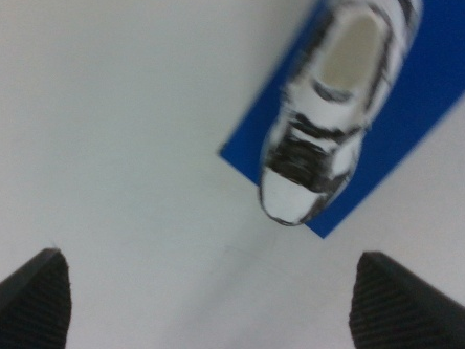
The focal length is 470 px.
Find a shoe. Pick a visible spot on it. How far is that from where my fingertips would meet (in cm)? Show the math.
Where the fingertips would meet: pixel (205, 290), depth ≈ 11.9 cm
Shoe: pixel (295, 140), depth ≈ 26.0 cm
Ahead = object depth − fingertip depth = 26.0 − 11.9 = 14.1 cm
Right of the fingertips ≈ 5.9 cm
Down from the fingertips ≈ -4.4 cm
Distance = √(ahead² + right² + down²) = √(14.1² + 5.9² + (-4.4)²) = 15.9 cm
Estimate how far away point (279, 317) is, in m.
0.396
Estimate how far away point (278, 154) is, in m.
0.272
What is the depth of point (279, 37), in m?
0.311
